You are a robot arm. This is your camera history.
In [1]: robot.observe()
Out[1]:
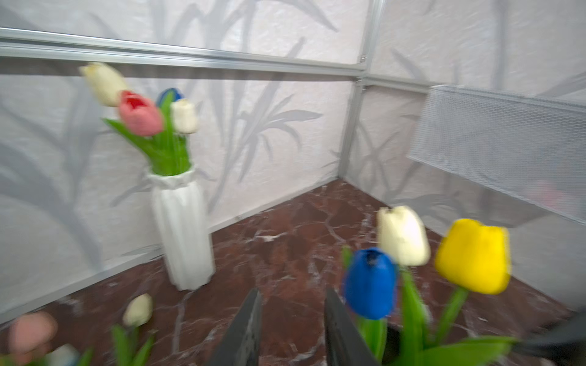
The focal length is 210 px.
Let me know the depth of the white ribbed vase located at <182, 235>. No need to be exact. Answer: ~34 cm.
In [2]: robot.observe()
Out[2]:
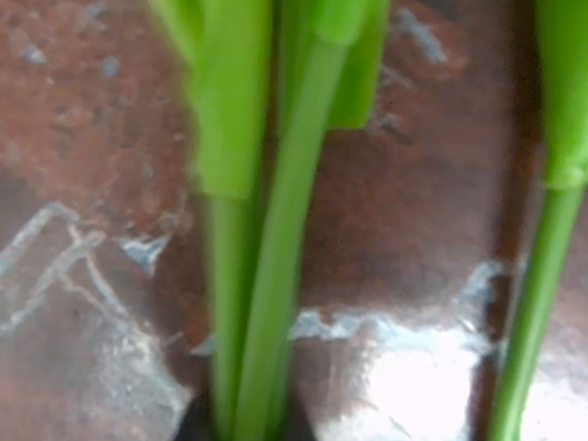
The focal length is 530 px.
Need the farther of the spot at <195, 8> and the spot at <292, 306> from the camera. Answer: The spot at <292, 306>.
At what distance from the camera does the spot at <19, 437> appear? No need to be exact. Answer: ~10 cm.
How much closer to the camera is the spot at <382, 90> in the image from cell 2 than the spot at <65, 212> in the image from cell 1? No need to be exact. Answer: 29 cm.
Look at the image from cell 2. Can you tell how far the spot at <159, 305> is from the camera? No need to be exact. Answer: ~9 cm.
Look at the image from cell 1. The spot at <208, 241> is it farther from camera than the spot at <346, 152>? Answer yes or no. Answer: No.
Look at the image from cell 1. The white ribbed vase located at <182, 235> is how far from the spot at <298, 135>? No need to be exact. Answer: ~45 cm.
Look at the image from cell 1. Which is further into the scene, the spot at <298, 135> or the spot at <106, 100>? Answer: The spot at <298, 135>.
